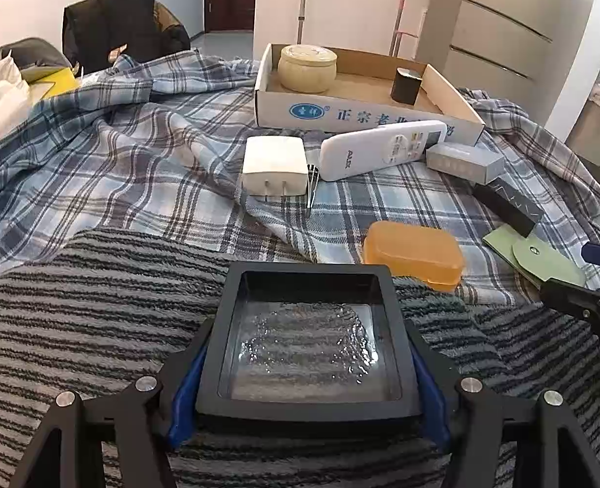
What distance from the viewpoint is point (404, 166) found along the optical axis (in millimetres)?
259

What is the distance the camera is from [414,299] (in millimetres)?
130

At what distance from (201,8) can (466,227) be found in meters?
4.589

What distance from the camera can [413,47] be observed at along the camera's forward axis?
137.6cm

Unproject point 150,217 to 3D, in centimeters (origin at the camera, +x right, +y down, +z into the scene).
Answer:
(-10.4, -1.8, 19.2)

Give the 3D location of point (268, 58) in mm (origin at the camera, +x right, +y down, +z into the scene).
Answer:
(-41, -234, 328)

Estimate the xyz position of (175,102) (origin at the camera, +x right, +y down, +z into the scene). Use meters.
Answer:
(-0.151, -0.169, 0.313)

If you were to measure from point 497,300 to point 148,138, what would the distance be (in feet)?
1.073

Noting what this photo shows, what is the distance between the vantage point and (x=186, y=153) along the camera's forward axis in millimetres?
233

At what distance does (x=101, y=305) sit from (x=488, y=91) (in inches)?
62.45

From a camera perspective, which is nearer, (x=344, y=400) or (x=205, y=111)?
(x=344, y=400)

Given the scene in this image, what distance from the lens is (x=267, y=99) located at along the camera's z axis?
24.9 centimetres

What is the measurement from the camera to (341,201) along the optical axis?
21.9 centimetres

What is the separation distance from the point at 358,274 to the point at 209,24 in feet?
15.286

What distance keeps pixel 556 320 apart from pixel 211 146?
0.284 meters

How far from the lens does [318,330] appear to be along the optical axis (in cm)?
11.0

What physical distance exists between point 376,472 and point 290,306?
0.073m

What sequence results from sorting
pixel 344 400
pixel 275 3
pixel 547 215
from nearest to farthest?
1. pixel 344 400
2. pixel 547 215
3. pixel 275 3

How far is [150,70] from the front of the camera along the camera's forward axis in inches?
12.86

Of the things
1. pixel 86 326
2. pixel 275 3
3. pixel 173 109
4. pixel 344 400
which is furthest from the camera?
pixel 275 3

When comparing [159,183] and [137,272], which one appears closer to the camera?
[137,272]

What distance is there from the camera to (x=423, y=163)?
26.7 cm

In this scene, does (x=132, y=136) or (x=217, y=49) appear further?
(x=217, y=49)
